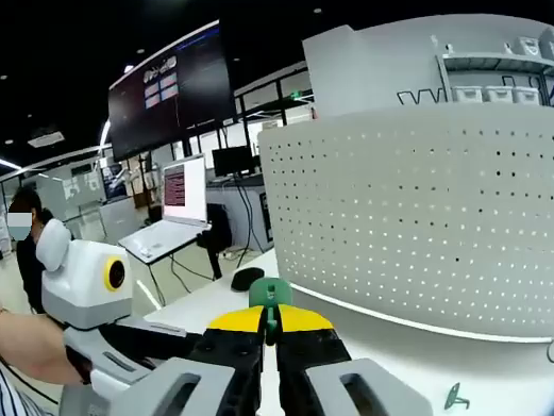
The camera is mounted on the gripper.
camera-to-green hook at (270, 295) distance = 12.2 centimeters
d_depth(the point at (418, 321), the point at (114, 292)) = 18.7 centimeters
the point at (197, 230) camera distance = 71.1 centimeters
